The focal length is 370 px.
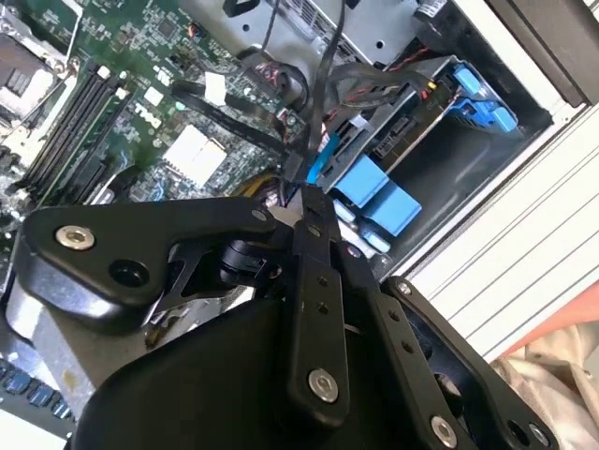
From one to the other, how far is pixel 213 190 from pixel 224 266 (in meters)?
0.269

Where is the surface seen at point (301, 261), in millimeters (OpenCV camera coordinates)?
(1, 10, 98)

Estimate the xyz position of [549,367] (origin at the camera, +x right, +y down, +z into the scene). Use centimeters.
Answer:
(53.1, 30.3, 77.4)

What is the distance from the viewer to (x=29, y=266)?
65 mm

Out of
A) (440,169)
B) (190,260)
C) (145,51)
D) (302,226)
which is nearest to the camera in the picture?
(190,260)

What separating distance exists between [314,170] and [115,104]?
18.9cm

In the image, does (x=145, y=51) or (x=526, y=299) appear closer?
(x=145, y=51)

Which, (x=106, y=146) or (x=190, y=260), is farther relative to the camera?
(x=106, y=146)

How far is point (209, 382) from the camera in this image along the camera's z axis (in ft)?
0.208

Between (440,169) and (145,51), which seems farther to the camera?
(145,51)

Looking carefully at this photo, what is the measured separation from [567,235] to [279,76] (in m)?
0.366

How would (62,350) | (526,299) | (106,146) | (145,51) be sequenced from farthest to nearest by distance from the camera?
(526,299)
(106,146)
(145,51)
(62,350)

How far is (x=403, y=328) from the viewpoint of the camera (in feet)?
0.297

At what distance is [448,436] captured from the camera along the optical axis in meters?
0.066

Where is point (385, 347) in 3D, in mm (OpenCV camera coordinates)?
(19, 27, 82)

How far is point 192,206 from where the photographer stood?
0.321 ft

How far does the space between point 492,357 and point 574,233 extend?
18.5cm

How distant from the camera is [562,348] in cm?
77.3

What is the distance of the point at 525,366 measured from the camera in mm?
750

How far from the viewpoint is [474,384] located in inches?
3.57

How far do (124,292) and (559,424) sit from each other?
0.838m

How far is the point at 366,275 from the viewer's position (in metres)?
0.114

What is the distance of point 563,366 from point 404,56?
80.2 cm
